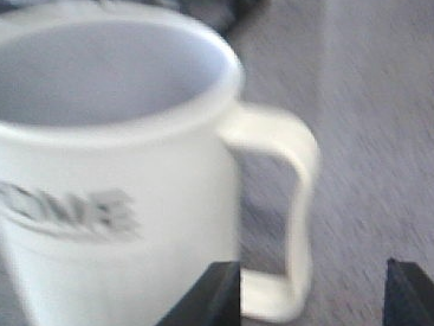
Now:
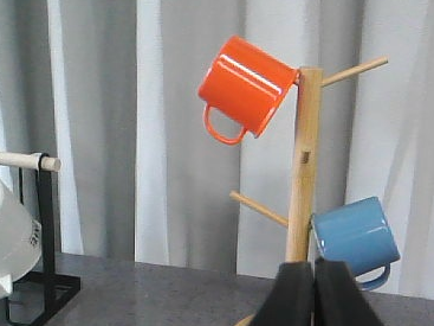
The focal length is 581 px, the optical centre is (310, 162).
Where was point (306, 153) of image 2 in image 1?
out of view
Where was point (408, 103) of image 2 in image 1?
out of view
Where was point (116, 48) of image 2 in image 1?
out of view
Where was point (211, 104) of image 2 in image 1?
out of view
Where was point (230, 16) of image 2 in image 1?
out of view
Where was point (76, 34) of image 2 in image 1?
out of view
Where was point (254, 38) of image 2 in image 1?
out of view
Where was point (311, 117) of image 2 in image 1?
out of view
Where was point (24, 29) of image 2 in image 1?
out of view
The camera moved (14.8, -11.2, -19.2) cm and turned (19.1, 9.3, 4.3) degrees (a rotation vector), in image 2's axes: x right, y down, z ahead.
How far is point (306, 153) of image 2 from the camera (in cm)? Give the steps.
Same point in image 1: out of view, so can't triangulate
Estimated depth ~ 52.7 cm
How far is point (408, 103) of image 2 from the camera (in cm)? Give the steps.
Same point in image 1: out of view, so can't triangulate
Estimated depth ~ 64.9 cm
